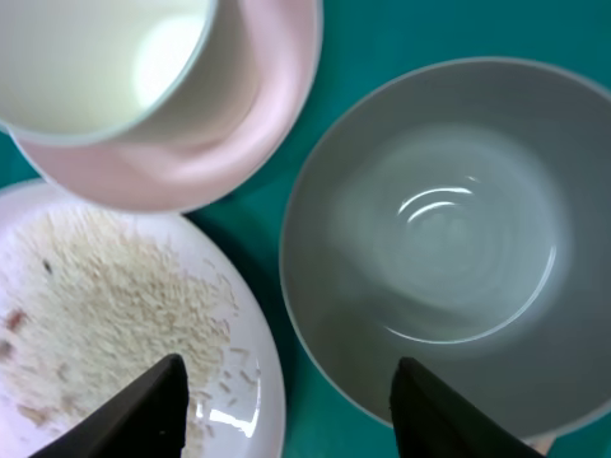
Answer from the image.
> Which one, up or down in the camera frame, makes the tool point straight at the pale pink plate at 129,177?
Shift up, then it points at the pale pink plate at 129,177.
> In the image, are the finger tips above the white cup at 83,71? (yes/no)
No.
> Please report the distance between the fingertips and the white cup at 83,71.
roughly 0.132m
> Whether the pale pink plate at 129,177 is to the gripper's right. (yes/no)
no
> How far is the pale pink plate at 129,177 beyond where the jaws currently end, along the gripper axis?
Close to 0.086m.
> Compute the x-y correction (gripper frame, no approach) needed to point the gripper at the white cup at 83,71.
To line the gripper up with the white cup at 83,71 in its own frame, it should move 0.076m left and 0.060m up.
